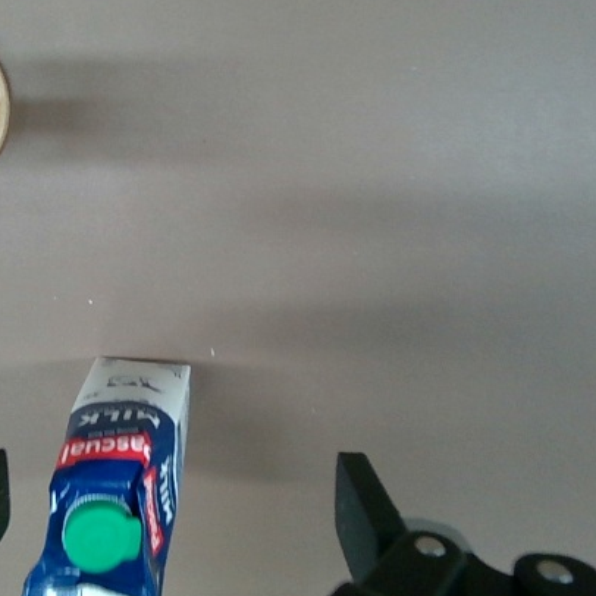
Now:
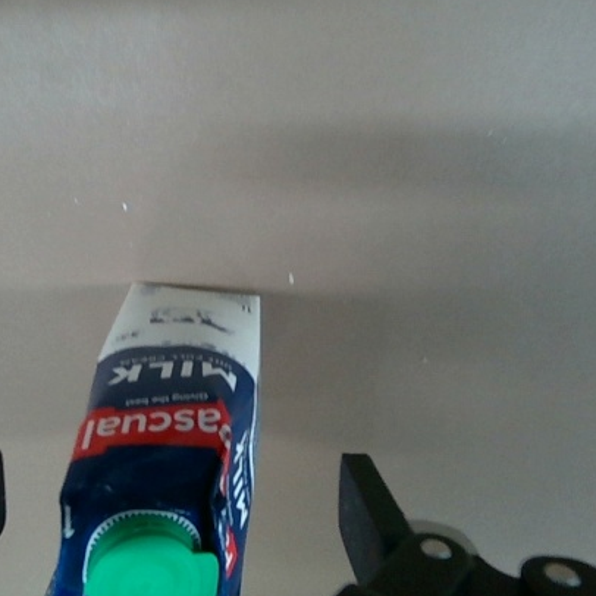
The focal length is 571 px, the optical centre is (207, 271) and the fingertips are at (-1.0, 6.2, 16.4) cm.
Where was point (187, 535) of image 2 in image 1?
[123, 509]
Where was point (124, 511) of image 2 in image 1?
[87, 495]
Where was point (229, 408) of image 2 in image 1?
[152, 438]
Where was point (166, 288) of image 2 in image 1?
[121, 360]
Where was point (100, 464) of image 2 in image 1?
[72, 470]
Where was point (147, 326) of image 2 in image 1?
[105, 388]
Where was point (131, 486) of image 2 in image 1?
[91, 482]
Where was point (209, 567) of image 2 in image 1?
[135, 527]
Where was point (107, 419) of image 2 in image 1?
[77, 444]
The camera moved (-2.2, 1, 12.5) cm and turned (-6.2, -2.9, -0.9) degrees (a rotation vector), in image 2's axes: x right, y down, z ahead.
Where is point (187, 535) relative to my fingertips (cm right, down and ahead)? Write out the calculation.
Match in image 1: (123, 509)
Lens distortion: small
Corrected for the turn = (123, 509) rotated by (6.2, 2.9, 0.9) degrees = (152, 437)
Disparity in y = 437 - 535 = -98 px
Pixels from centre = 437 - 271 = 166 px
Depth = (focal length * move down - pixels from centre * move ahead) / disparity = (571 * 1 - 166 * 12.5) / (-98) = (571 - 2075) / (-98) = -1504 / (-98) = 15.3 cm
Right of the camera = (x - centre x) * depth / focal length = (187 - 207) * 15.3 / 571 = -0.5 cm
Down from the camera = (y - centre y) * depth / focal length = (535 - 271) * 15.3 / 571 = 7.1 cm
From the fingertips = (right, down, depth) - fingertips = (-0.5, 7.1, 15.3) - (-1.0, 6.2, 16.4) = (0.5, 0.9, -1.1) cm
Between the fingers? yes
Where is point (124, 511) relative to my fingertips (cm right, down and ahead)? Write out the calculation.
Match in image 1: (87, 495)
Lens distortion: small
Corrected for the turn = (87, 495) rotated by (6.2, 2.9, 0.9) degrees = (118, 423)
Disparity in y = 423 - 511 = -88 px
Pixels from centre = 423 - 271 = 152 px
Depth = (focal length * move down - pixels from centre * move ahead) / disparity = (571 * 1 - 152 * 12.5) / (-88) = (571 - 1900) / (-88) = -1329 / (-88) = 15.1 cm
Right of the camera = (x - centre x) * depth / focal length = (124 - 207) * 15.1 / 571 = -2.2 cm
Down from the camera = (y - centre y) * depth / focal length = (511 - 271) * 15.1 / 571 = 6.3 cm
From the fingertips = (right, down, depth) - fingertips = (-2.2, 6.3, 15.1) - (-1.0, 6.2, 16.4) = (-1.2, 0.1, -1.3) cm
Between the fingers? yes
